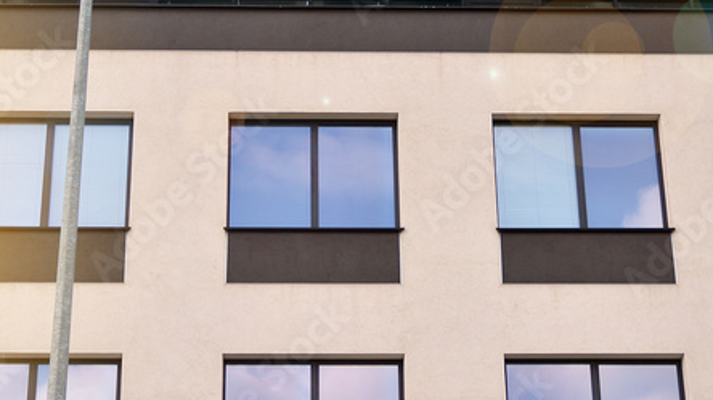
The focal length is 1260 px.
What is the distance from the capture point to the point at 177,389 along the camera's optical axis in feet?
53.3

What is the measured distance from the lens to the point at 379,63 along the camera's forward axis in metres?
17.8

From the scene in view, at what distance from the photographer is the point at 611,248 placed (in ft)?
56.5

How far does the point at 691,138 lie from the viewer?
1766 cm

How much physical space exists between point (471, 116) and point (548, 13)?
2017 millimetres

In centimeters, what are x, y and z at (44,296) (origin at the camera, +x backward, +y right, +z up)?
(-1654, -409, -125)

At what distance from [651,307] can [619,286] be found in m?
0.49

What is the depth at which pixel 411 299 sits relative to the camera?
1678 cm

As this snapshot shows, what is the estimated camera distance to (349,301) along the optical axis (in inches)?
661

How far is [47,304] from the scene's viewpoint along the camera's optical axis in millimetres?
16475

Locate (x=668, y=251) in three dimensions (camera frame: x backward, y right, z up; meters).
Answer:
(-17.16, 4.21, -0.68)

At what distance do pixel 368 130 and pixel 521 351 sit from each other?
3.70 metres

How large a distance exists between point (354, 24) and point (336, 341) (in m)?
4.58

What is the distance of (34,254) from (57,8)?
143 inches

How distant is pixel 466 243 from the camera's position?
1705 cm

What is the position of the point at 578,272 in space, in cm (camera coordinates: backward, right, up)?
(-1710, 298, -96)

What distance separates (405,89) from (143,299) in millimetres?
4641

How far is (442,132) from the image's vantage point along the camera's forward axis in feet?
57.5
